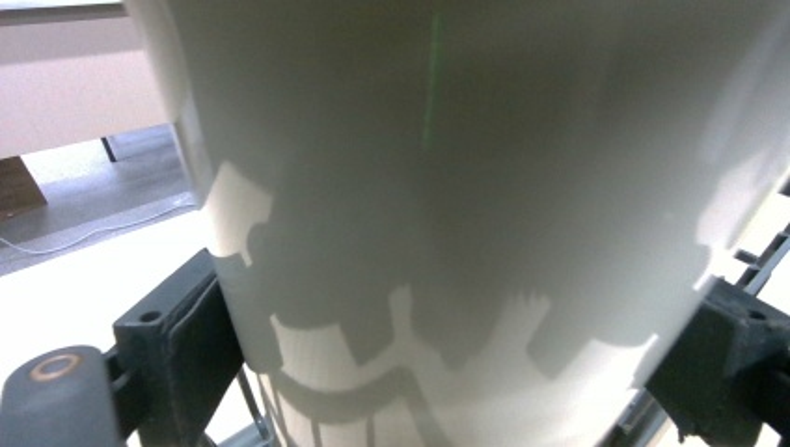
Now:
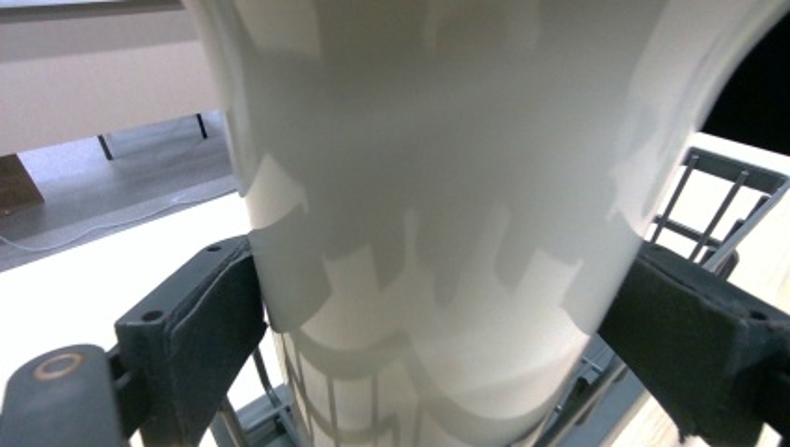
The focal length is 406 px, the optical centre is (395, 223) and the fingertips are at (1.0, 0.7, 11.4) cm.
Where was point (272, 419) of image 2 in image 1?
out of view
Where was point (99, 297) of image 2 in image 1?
[93, 301]
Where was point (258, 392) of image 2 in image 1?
[245, 420]
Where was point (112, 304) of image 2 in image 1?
[105, 310]
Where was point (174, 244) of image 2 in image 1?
[175, 245]
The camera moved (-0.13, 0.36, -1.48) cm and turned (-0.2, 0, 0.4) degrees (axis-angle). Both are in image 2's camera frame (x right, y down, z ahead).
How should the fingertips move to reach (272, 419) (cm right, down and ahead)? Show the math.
Same point in image 1: out of view, so can't triangulate
Estimated depth: about 16.8 cm
Right of the camera = (x - centre x) * depth / focal length = (272 - 395) * 16.8 / 406 = -5.1 cm
Down from the camera = (y - centre y) * depth / focal length = (419 - 223) * 16.8 / 406 = 8.1 cm
From the fingertips = (right, down, depth) - fingertips = (-5.1, 8.1, 16.8) - (1.0, 0.7, 11.4) = (-6.1, 7.4, 5.4) cm
Would the fingertips close on that exact spot? no
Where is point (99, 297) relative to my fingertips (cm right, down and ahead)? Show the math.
Same point in image 1: (93, 301)
Lens distortion: small
Without the rotation = (93, 301) rotated by (0.2, 0, -0.4) degrees = (94, 302)
Disparity in x = 94 - 99 = -5 px, too small to triangulate
Estimated depth: about 25.9 cm
Right of the camera: about -19.1 cm
Down from the camera: about 4.7 cm
From the fingertips = (right, down, depth) - fingertips = (-19.1, 4.7, 25.9) - (1.0, 0.7, 11.4) = (-20.1, 4.0, 14.5) cm
Would the fingertips close on that exact spot? no
